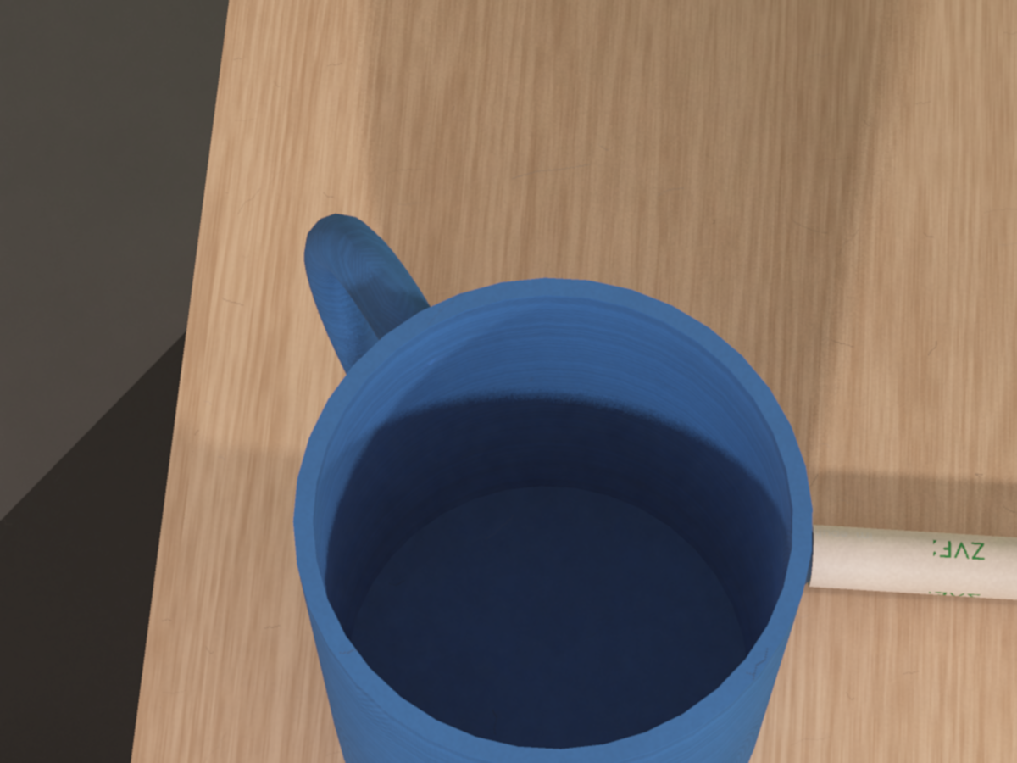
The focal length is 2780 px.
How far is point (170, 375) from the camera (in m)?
0.80
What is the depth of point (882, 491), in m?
0.52
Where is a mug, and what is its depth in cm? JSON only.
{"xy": [541, 522], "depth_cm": 51.1}
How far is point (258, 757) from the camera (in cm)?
49.9
